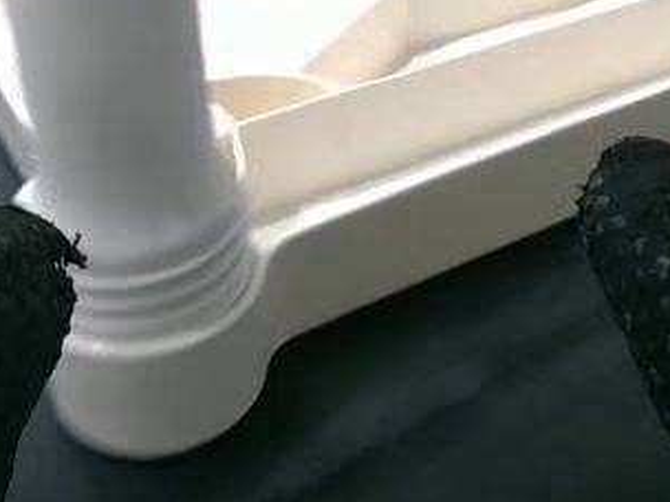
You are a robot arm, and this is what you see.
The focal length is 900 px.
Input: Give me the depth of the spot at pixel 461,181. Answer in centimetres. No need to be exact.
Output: 22 cm.
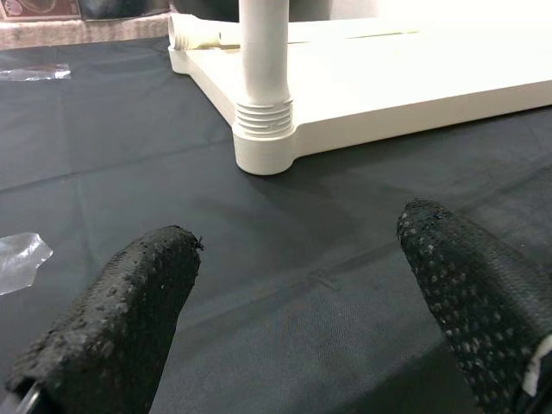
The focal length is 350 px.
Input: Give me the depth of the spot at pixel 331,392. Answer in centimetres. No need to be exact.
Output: 16 cm.
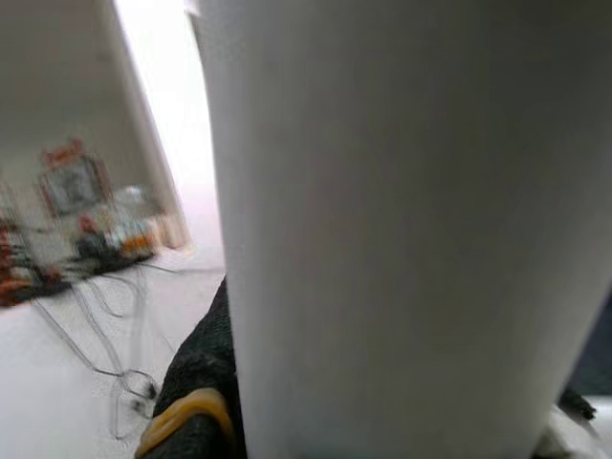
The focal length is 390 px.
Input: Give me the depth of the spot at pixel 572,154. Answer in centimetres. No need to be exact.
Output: 4 cm.
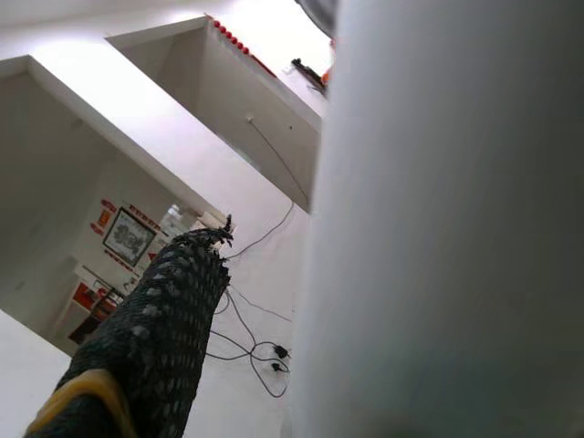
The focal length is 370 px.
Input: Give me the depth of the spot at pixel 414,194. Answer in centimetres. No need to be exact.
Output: 8 cm.
